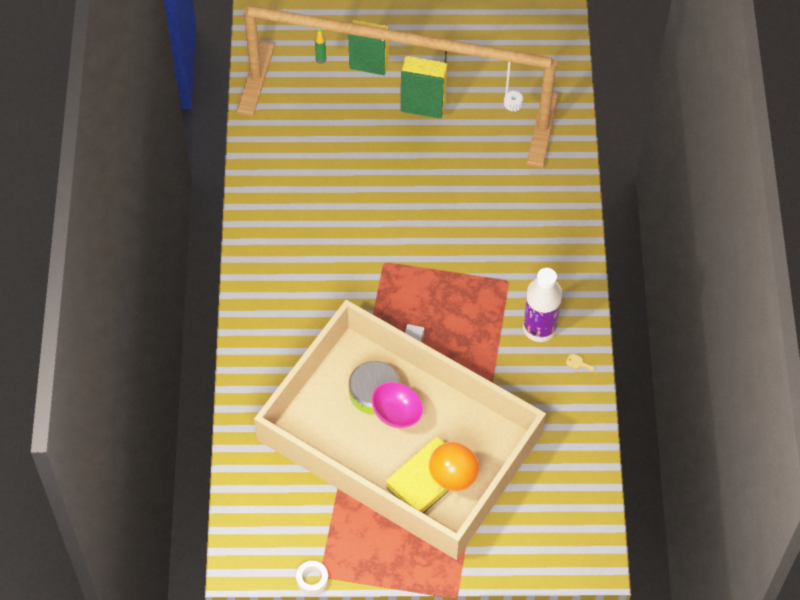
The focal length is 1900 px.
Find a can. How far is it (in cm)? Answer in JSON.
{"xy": [368, 383], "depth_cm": 307.0}
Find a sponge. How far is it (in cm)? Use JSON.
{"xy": [368, 52], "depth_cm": 328.2}
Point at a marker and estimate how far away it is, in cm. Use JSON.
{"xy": [320, 48], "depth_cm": 328.7}
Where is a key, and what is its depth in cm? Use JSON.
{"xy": [577, 362], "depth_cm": 313.3}
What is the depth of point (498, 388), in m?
3.025
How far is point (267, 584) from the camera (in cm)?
293.6
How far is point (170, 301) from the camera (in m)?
3.911
